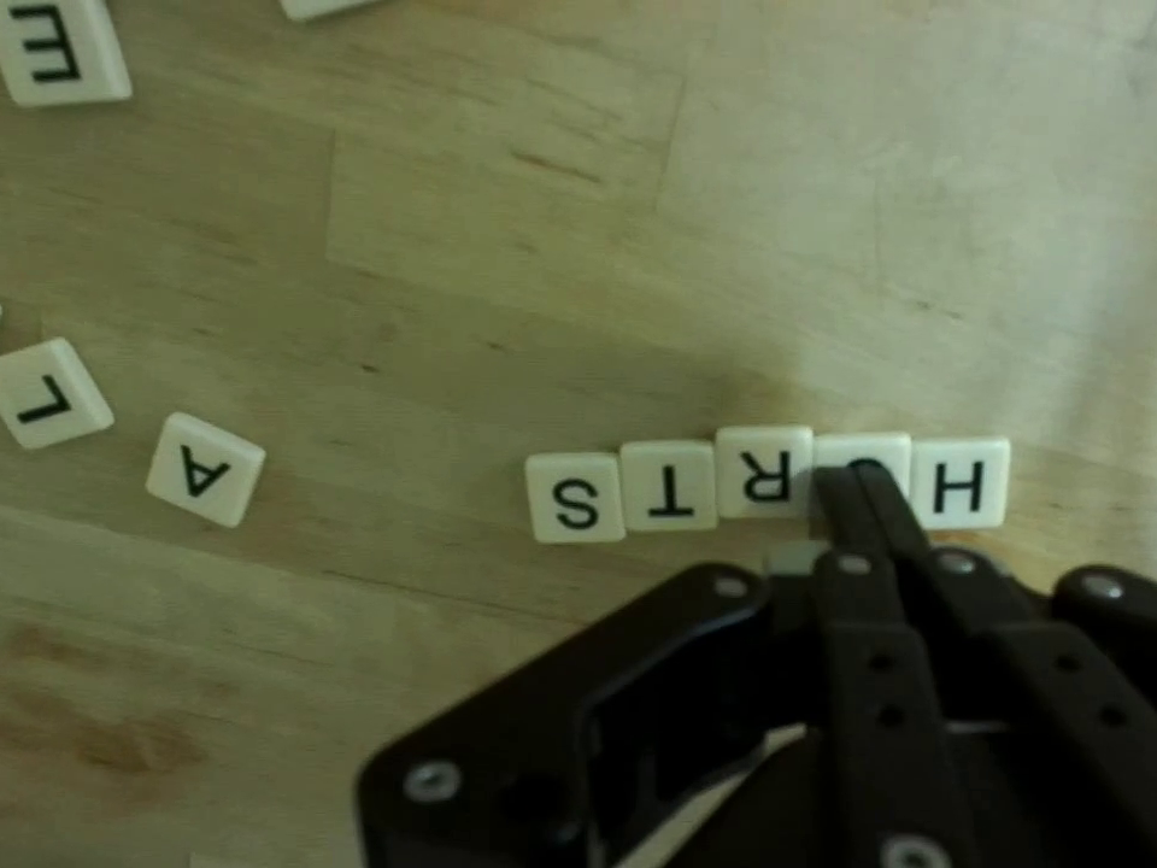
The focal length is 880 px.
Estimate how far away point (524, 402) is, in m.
0.17
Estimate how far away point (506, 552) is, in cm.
18.6
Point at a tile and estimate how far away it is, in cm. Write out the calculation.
Pixel: (36, 381)
Edge pixels: (29, 348), (58, 442)
Apparent size = sqrt((58 - 29)**2 + (442 - 348)**2) = 98 px
Physical size ~ 1.9 cm
Distance from the camera = focal length * physical size / apparent size = 880 * 1.9 / 98 = 17.1 cm
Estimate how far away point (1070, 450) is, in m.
0.17
